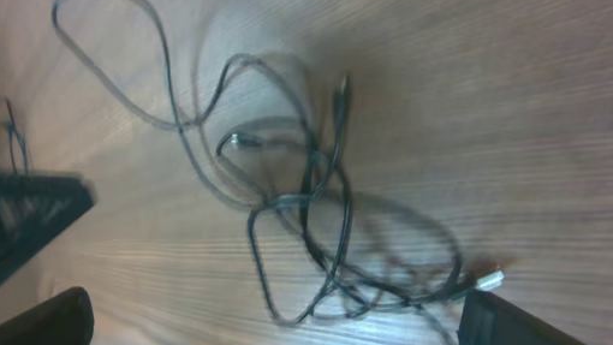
Taking depth into account, what's the distance between the point at (341,203) and the point at (184,307)? Tell me briefly.
Close to 10.4 inches.

Relative to the camera, is the point at (277,295) nearer than the point at (509,83)? Answer yes or no.
No.

Less than 10 inches from the camera: is that where the point at (551,280) is? Answer yes or no.
Yes.

